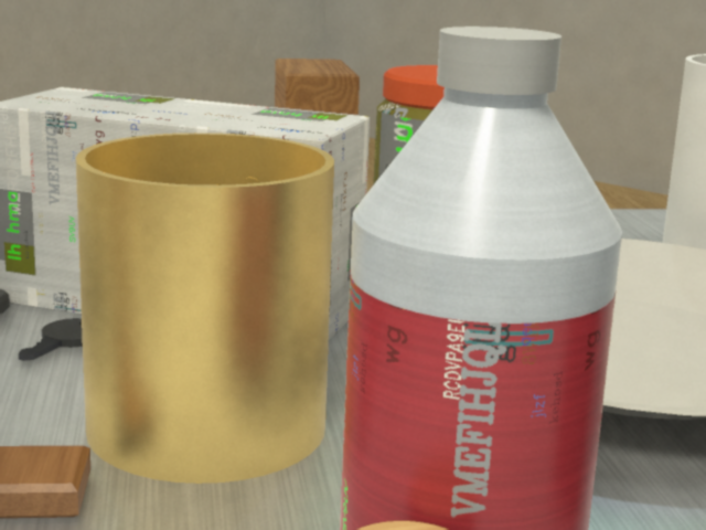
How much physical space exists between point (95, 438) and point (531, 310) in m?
0.19

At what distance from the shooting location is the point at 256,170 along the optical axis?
1.404 feet

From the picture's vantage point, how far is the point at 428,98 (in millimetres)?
572

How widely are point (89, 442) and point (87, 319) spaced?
4.8 centimetres

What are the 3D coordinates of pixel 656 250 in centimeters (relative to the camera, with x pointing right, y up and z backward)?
(16.2, 0.8, -59.3)

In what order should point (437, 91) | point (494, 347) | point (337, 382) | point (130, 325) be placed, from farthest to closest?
point (437, 91), point (337, 382), point (130, 325), point (494, 347)

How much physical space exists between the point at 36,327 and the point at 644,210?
0.43m

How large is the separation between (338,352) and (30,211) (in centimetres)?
15.9

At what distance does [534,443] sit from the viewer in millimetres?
275

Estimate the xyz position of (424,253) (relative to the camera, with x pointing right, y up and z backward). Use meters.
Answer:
(0.017, 0.003, -0.263)

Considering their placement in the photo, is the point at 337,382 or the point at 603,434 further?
the point at 337,382

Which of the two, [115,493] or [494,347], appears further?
[115,493]

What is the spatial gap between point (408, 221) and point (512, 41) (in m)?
0.05

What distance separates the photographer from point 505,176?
10.41 inches

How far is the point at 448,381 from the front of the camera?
10.60 inches

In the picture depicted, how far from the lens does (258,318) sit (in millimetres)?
364

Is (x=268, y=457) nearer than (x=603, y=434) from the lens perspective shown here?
Yes

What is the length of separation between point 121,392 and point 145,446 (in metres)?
0.02

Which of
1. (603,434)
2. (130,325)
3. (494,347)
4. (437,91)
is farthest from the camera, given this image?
(437,91)

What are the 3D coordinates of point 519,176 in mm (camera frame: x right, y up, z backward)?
(39, 21, -265)

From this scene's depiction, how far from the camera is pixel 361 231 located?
28.0cm

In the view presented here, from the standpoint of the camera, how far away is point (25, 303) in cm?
53.2

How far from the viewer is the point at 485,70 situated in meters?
0.27
